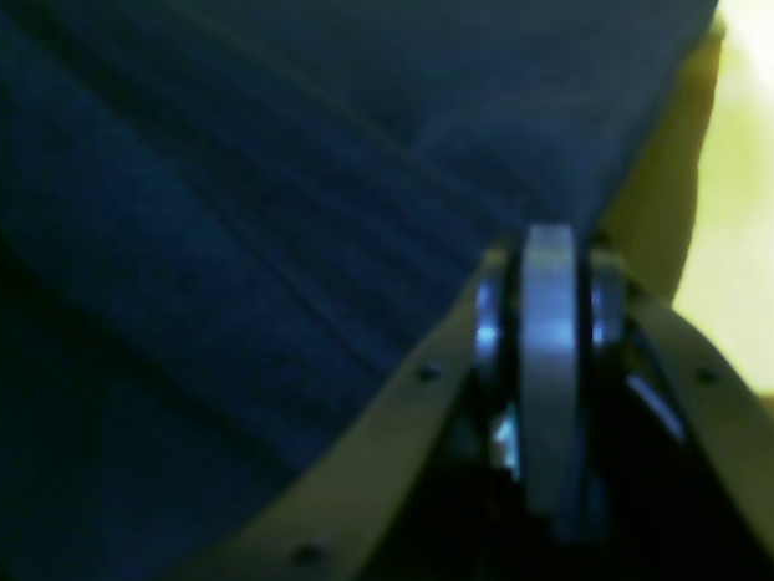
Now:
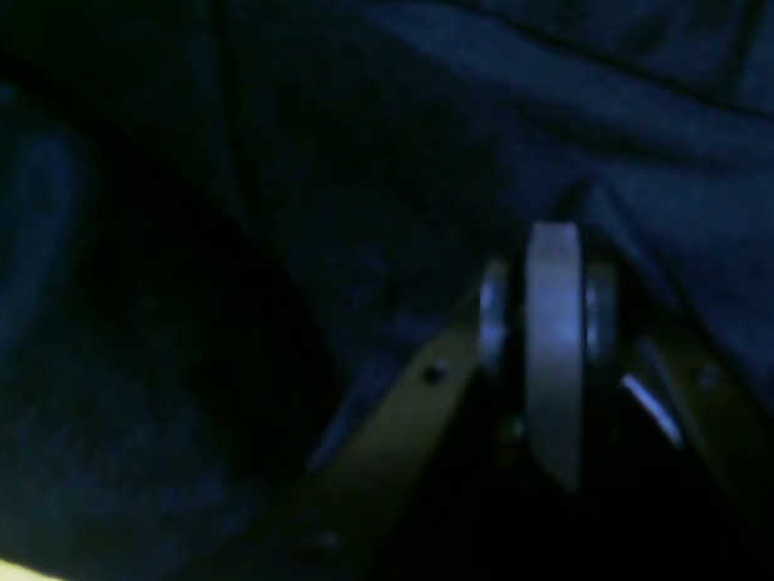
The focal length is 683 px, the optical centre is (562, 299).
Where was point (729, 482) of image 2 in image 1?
on the gripper
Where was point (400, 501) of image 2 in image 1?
on the gripper
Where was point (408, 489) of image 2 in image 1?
on the gripper
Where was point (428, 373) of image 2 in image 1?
on the gripper
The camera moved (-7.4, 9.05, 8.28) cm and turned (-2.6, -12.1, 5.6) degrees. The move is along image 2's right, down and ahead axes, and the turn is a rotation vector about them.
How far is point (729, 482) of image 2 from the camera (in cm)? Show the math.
Match in image 1: it moves with the camera, so can't triangulate
Depth ≈ 6.5 cm
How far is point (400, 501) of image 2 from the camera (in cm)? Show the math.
Match in image 1: it moves with the camera, so can't triangulate
Depth ≈ 6.3 cm
